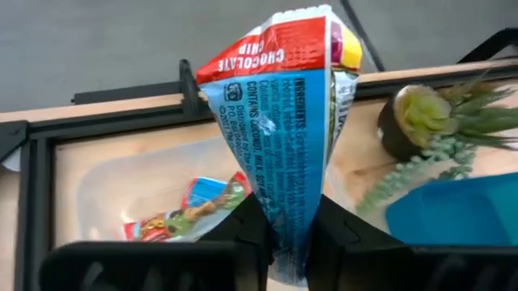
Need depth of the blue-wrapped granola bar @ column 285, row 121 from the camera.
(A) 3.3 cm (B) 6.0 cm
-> B
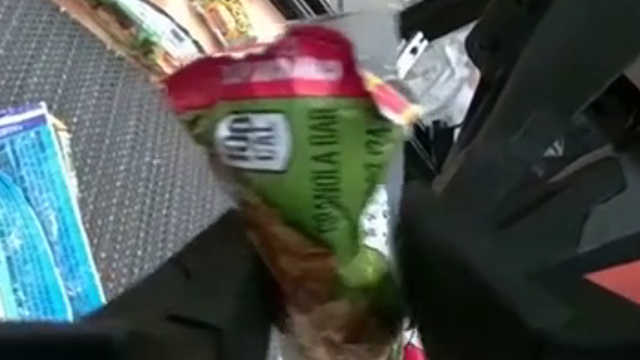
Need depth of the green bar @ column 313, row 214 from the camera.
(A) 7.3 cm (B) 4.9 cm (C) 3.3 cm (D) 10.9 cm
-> A
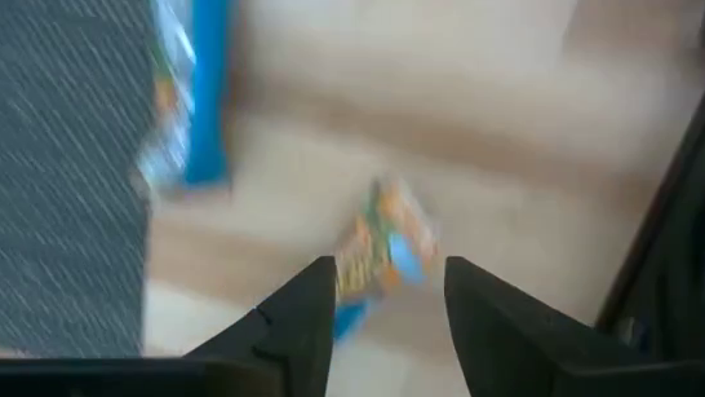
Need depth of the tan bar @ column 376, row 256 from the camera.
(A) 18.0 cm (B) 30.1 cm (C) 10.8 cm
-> A
